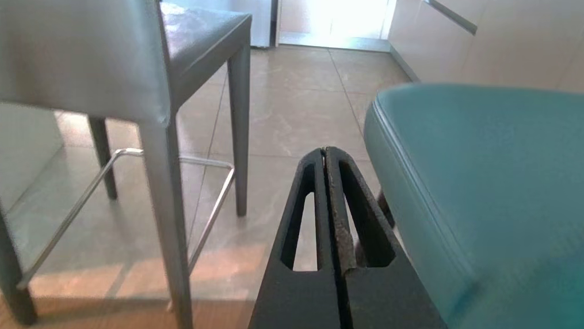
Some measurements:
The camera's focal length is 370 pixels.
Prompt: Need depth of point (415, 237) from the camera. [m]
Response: Estimated at 0.290 m.

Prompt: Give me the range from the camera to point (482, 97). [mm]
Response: Close to 417 mm.

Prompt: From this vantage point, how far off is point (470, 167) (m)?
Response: Roughly 0.314 m.

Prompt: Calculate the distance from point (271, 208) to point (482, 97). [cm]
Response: Straight line: 79.9 cm.

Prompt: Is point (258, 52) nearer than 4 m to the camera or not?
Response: yes

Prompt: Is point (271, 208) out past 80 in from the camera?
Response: no

